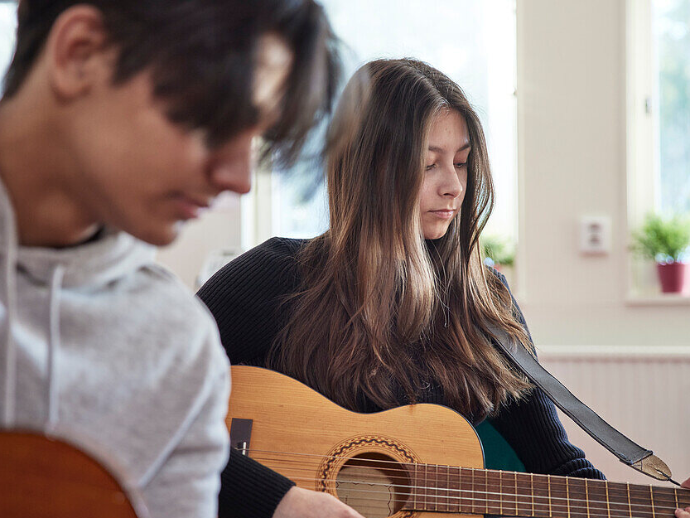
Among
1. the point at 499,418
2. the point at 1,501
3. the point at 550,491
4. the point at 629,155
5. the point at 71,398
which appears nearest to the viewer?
the point at 1,501

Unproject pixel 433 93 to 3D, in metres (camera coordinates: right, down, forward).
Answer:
(0.17, -0.32, 1.47)

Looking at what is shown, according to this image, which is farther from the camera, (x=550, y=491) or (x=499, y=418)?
(x=499, y=418)

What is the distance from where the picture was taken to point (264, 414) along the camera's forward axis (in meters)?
1.29

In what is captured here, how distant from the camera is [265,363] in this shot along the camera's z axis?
1.42m

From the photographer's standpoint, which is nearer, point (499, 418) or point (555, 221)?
point (499, 418)

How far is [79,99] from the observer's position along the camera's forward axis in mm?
563

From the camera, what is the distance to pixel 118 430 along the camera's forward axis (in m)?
0.60

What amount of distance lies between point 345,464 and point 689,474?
186 centimetres

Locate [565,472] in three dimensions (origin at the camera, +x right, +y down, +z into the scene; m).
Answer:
(0.41, 0.40, 1.40)

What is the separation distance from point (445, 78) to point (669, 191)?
6.17ft

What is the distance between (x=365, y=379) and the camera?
4.46 ft

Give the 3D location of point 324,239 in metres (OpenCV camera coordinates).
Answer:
(-0.04, -0.04, 1.53)

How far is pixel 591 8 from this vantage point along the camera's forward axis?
9.33 feet

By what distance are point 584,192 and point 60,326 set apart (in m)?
2.56

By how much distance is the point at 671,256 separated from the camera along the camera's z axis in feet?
9.19

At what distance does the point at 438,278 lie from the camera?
155 centimetres

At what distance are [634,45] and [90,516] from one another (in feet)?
9.72

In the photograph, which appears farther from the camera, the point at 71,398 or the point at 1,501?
the point at 71,398

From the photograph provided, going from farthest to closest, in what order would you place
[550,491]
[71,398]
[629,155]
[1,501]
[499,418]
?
[629,155], [499,418], [550,491], [71,398], [1,501]

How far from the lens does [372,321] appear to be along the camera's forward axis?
141 centimetres

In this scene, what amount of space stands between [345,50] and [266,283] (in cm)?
82

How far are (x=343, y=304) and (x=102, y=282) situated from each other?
82 centimetres
